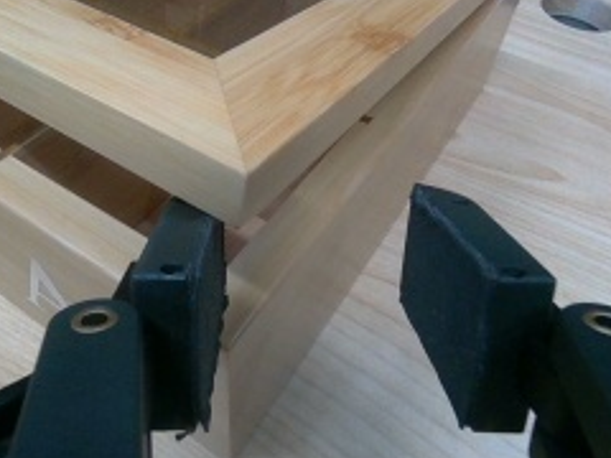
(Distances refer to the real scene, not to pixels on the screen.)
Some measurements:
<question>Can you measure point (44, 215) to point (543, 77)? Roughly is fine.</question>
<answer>about 277 mm</answer>
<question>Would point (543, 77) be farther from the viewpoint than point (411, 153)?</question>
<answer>yes</answer>
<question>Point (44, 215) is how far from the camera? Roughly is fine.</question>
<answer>about 125 mm</answer>
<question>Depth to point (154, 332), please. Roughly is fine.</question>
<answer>about 72 mm</answer>
